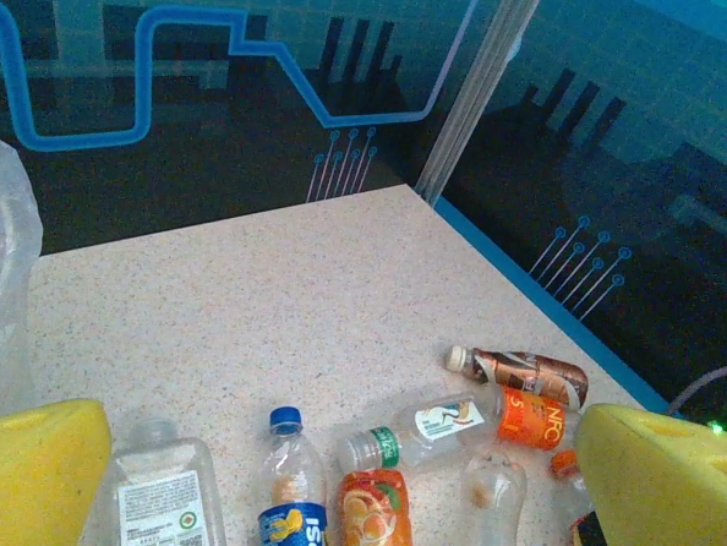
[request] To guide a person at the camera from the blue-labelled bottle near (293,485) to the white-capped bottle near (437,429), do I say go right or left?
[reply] right
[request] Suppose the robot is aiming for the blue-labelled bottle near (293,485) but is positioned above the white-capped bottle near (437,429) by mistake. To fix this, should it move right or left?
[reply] left
